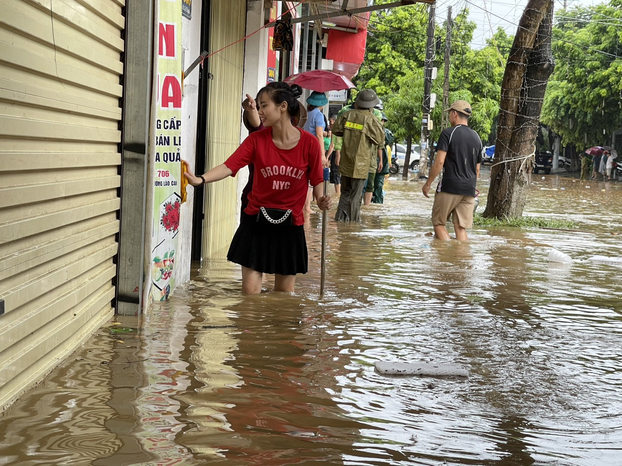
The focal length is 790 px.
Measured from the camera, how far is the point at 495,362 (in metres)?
5.06

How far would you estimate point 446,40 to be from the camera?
3328cm

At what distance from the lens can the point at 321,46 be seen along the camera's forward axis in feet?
87.8

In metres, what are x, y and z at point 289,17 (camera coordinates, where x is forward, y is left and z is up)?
(12.45, 0.34, 3.40)

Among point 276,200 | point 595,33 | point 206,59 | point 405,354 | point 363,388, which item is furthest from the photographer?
point 595,33

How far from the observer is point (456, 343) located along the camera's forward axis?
5531 mm

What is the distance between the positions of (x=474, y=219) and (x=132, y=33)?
1081 cm

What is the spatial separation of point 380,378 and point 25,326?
1988mm

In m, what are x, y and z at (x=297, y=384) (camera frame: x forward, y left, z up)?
(4.34, 0.08, -0.83)

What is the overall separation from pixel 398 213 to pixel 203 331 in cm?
1133

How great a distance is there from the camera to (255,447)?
3.36 m

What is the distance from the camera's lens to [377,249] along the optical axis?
1057 centimetres

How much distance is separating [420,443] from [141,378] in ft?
5.14

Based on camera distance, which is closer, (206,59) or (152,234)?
(152,234)

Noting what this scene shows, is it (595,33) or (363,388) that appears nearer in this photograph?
(363,388)

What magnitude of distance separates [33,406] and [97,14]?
2438 millimetres

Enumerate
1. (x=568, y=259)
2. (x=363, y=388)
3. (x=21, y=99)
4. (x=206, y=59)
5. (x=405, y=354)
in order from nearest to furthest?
(x=21, y=99), (x=363, y=388), (x=405, y=354), (x=206, y=59), (x=568, y=259)

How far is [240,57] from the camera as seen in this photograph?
10227 millimetres

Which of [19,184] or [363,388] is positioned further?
[363,388]

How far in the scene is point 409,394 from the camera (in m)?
4.30

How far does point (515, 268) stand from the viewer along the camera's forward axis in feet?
30.8

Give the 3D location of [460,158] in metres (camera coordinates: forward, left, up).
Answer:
(11.02, -2.09, 1.05)

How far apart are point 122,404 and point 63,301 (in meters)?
0.87
